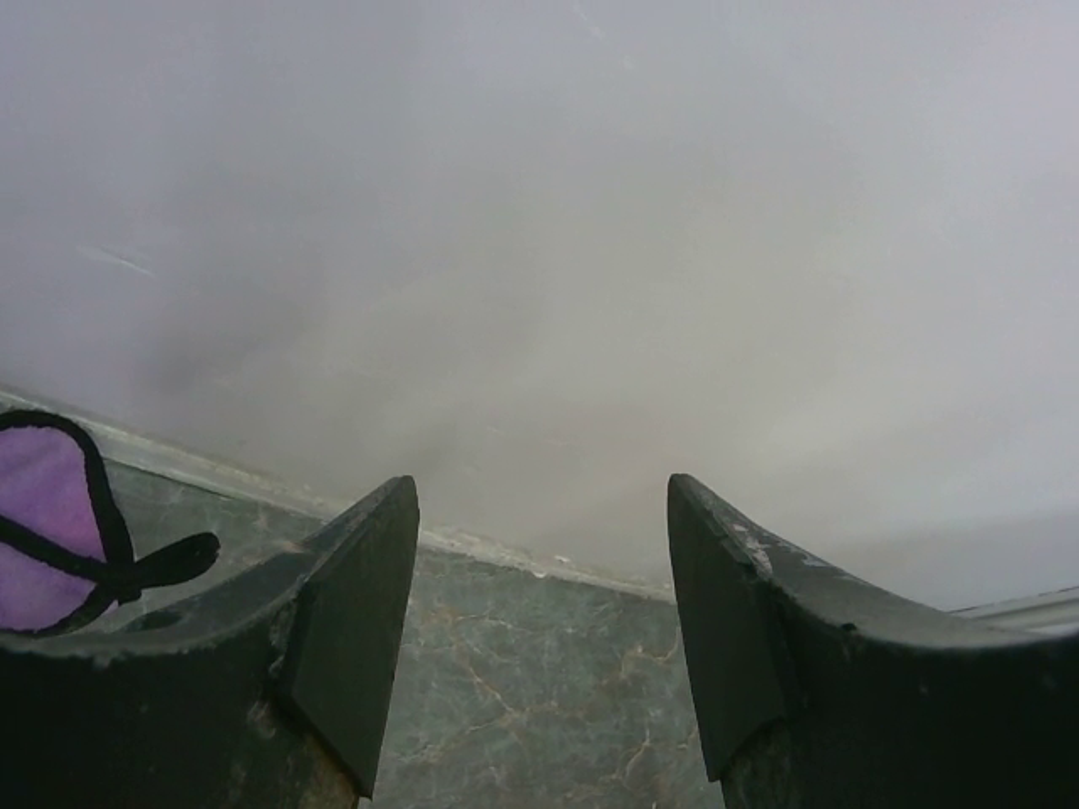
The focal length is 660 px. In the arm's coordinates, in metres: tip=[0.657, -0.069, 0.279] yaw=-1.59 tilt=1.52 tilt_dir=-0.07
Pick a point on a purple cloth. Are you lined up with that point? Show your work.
Purple cloth: at (42, 464)
Where the gripper would land if lowered straight down: (199, 688)
Offset right in the picture: about -0.097 m
Offset up in the picture: about 0.078 m
Picture right, in the arm's axes = (cos(yaw), sin(yaw)) = (cos(-1.59), sin(-1.59)) = (-0.019, -1.000)
Picture up, in the arm's axes = (-sin(yaw), cos(yaw)) = (1.000, -0.019)
Move = offset right * picture right + offset up * picture up = -0.097 * (-0.019, -1.000) + 0.078 * (1.000, -0.019) = (0.080, 0.096) m
New position = tip + move = (0.657, -0.069) + (0.080, 0.096) = (0.737, 0.027) m
Distance to move = sqrt(0.080^2 + 0.096^2) = 0.125 m
Lined up (within 0.02 m)? 0.125 >= 0.02, so no
